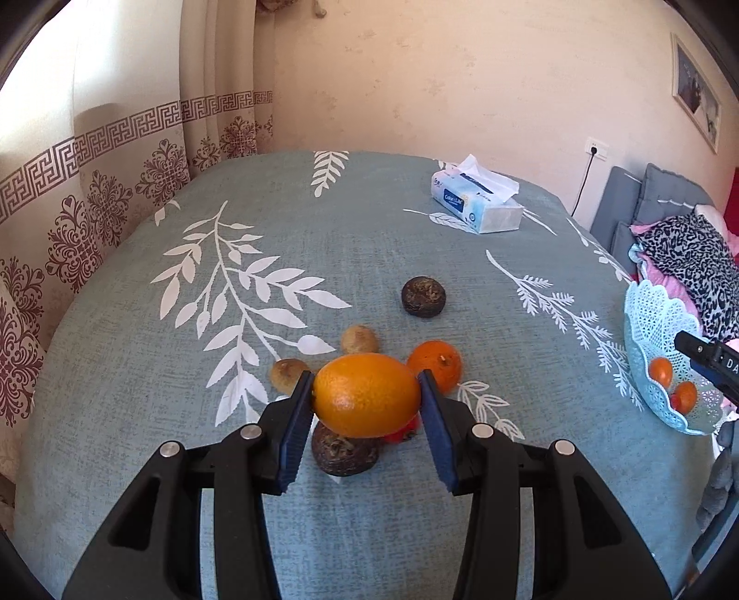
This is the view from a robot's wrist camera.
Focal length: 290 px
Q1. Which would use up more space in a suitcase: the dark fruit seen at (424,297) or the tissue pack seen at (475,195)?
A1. The tissue pack

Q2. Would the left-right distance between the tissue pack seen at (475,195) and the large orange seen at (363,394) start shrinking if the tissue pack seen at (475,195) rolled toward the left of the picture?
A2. Yes

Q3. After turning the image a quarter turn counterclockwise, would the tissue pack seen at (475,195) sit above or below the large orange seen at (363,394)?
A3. Above

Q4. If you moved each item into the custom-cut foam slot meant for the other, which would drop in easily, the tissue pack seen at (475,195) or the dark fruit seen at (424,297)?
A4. The dark fruit

